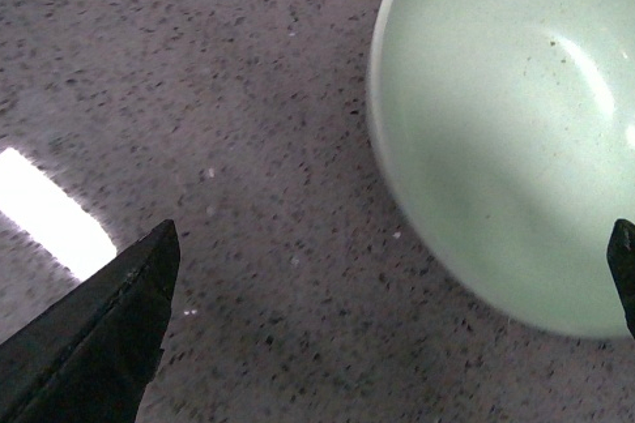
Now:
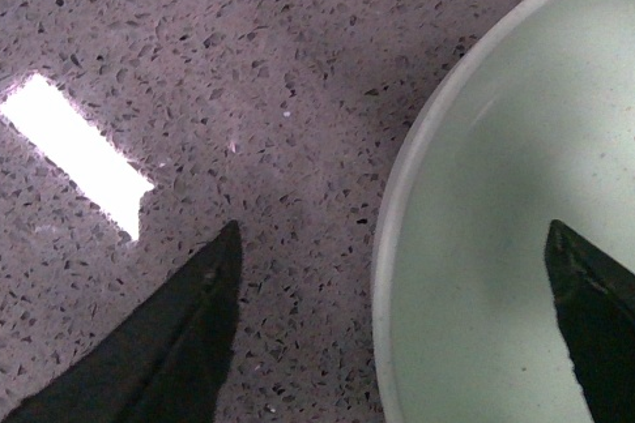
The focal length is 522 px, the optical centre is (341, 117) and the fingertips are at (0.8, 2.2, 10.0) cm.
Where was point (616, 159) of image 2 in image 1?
[539, 61]
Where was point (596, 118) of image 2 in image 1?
[520, 30]
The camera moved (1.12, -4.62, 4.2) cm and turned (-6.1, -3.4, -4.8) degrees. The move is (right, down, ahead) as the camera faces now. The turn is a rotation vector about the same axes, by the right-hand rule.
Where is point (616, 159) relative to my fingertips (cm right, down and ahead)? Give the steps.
In image 1: (539, 61)
Lens distortion: small
Without the rotation = (539, 61) rotated by (6.1, 3.4, 4.8) degrees = (585, 21)
Parallax in y = 21 - 159 = -138 px
Pixels from centre = 21 - 117 = -96 px
Depth = (focal length * move down - pixels from centre * move ahead) / parallax = (522 * (-4.62) - (-96) * 4.2) / (-138) = (-2411.64 - (-403.2)) / (-138) = -2008.44 / (-138) = 14.6 cm
Right of the camera = (x - centre x) * depth / focal length = (616 - 341) * 14.6 / 522 = 7.7 cm
Down from the camera = (y - centre y) * depth / focal length = (159 - 117) * 14.6 / 522 = 1.2 cm
Offset = (right, down, depth) - fingertips = (7.7, 1.2, 14.6) - (0.8, 2.2, 10.0) = (6.9, -1.0, 4.6) cm
If I closed now, would that point be between the fingertips? no
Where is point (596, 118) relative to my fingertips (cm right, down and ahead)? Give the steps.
In image 1: (520, 30)
Lens distortion: small
Without the rotation = (520, 30) rotated by (6.1, 3.4, 4.8) degrees = (569, -14)
Parallax in y = -14 - 118 = -132 px
Pixels from centre = -14 - 117 = -131 px
Depth = (focal length * move down - pixels from centre * move ahead) / parallax = (522 * (-4.62) - (-131) * 4.2) / (-132) = (-2411.64 - (-550.2)) / (-132) = -1861.44 / (-132) = 14.1 cm
Right of the camera = (x - centre x) * depth / focal length = (596 - 341) * 14.1 / 522 = 6.9 cm
Down from the camera = (y - centre y) * depth / focal length = (118 - 117) * 14.1 / 522 = 0.0 cm
Offset = (right, down, depth) - fingertips = (6.9, 0.0, 14.1) - (0.8, 2.2, 10.0) = (6.1, -2.2, 4.1) cm
If I closed now, would that point be between the fingertips? no
